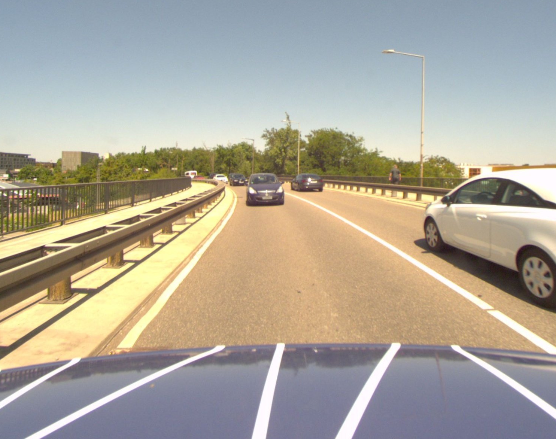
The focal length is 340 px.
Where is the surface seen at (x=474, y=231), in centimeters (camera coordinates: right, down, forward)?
(276, 15, 481)

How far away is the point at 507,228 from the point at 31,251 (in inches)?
304

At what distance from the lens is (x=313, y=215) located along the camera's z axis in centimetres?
1257

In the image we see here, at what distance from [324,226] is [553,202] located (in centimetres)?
677

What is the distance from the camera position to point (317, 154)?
177 feet

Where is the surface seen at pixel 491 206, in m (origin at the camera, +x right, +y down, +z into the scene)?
(2.88, -0.18, 4.58)

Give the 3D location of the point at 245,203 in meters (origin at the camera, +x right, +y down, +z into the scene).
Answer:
(-1.72, -0.87, 18.04)

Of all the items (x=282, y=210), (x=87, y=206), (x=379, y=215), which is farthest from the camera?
(x=282, y=210)

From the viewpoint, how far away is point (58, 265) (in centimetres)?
372

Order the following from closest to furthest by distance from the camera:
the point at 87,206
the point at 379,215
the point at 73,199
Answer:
the point at 73,199 → the point at 87,206 → the point at 379,215

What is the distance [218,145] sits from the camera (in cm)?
7486

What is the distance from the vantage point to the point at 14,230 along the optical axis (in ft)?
22.5

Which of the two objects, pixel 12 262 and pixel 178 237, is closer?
pixel 12 262

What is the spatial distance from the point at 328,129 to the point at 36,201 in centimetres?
5412

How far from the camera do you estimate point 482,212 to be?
4816 millimetres

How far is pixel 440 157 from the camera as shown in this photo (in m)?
58.1

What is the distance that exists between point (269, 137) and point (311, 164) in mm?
13879

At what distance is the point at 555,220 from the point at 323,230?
6.13m

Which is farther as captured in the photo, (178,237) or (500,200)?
(178,237)

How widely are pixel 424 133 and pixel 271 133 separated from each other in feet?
134

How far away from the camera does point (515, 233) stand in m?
3.98

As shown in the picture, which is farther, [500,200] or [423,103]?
[423,103]

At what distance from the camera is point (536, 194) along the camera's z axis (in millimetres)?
3851
